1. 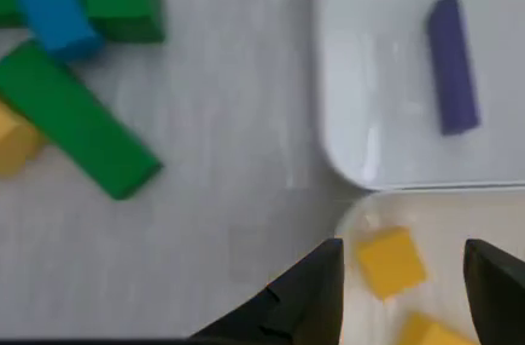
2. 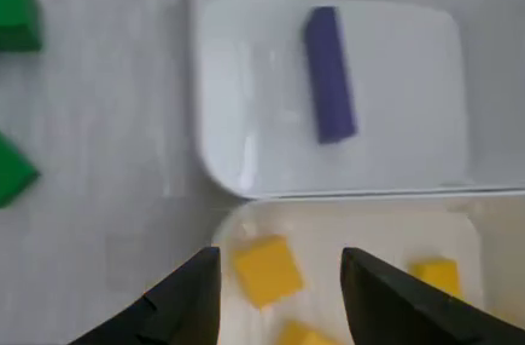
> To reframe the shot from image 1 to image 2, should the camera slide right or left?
Right
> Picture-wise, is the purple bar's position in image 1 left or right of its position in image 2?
Right
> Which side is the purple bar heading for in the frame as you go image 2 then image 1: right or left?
Right
